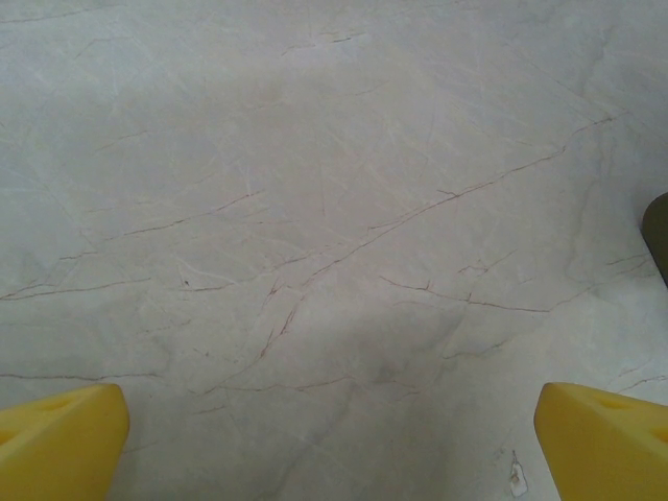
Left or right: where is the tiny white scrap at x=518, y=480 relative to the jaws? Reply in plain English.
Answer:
To line up with the tiny white scrap at x=518, y=480, the gripper must shift right.
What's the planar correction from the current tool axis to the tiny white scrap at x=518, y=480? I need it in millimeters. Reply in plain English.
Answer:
The in-plane displacement from the gripper axis to the tiny white scrap at x=518, y=480 amounts to 54 millimeters right and 39 millimeters down.
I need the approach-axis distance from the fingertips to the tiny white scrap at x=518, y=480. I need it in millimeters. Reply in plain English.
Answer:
The forward distance from the fingertips along the gripper's pointing direction to the tiny white scrap at x=518, y=480 is 8 millimeters.
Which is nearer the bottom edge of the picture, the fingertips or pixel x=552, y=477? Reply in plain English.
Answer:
Pixel x=552, y=477 is closer to the bottom edge than the fingertips.
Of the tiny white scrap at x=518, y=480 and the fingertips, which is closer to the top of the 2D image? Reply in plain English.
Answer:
The fingertips are nearer the top of the 2D image than the tiny white scrap at x=518, y=480.
